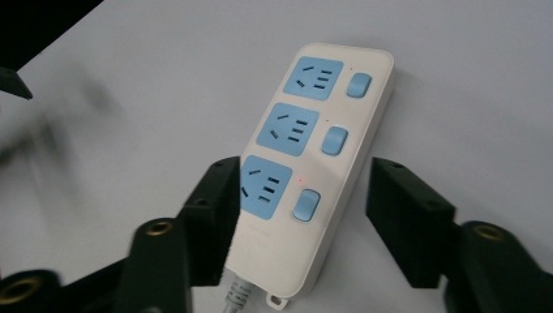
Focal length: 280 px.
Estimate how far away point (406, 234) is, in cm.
8.0
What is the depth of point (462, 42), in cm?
20.1
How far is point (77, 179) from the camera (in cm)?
27.8
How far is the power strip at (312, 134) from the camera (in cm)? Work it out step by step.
Actual span ~ 16.2 cm
Edges: (253, 282), (348, 47)
Apparent span = sqrt((348 - 253)**2 + (282 - 47)**2) = 253 px
Depth = focal length * actual span / apparent span = 280 * 16.2 / 253 = 17.9 cm
